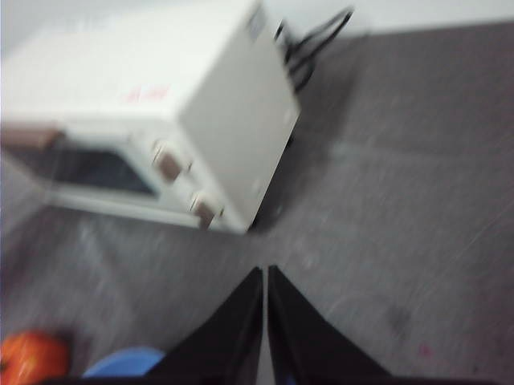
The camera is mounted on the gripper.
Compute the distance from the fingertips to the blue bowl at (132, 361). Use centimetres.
around 26.8cm

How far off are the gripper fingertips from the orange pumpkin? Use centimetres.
around 35.7cm

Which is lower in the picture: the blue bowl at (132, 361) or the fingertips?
the blue bowl at (132, 361)

